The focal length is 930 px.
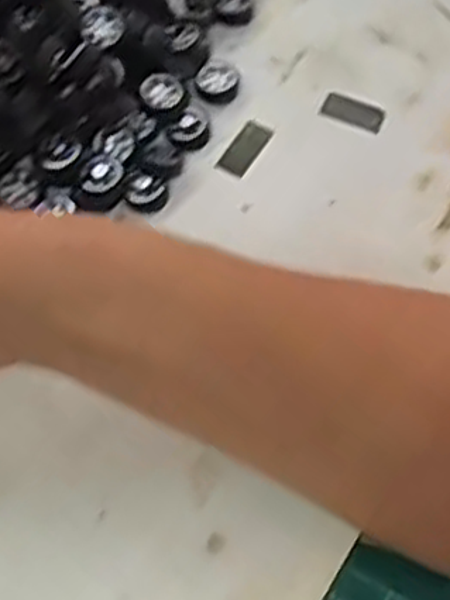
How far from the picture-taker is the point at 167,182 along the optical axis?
392 millimetres

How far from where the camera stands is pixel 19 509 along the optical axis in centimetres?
34.0

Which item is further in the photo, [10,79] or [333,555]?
[10,79]

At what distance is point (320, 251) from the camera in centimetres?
37.7

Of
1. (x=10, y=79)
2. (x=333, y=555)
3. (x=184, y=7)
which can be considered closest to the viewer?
(x=333, y=555)

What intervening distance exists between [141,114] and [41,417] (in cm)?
13.6

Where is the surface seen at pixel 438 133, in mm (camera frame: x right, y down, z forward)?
(92, -73, 398)

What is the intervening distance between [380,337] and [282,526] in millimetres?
81

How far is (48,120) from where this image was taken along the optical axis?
378 mm

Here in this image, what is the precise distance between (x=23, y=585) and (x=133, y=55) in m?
0.212

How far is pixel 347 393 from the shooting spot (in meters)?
0.286

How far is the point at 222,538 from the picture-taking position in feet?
1.072

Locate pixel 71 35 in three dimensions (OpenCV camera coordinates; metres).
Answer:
(-0.061, -0.106, 0.382)

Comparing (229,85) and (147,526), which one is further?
(229,85)

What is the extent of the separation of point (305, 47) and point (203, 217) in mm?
98

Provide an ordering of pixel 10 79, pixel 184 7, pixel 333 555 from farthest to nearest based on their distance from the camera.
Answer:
pixel 184 7 → pixel 10 79 → pixel 333 555

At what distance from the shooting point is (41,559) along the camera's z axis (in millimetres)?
331

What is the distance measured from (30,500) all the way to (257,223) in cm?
14.0

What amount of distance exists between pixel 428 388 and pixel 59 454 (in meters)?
0.141

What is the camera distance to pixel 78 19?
389 millimetres

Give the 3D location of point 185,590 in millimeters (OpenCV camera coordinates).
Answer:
(-13, 100, 321)

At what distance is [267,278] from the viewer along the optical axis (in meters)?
0.294
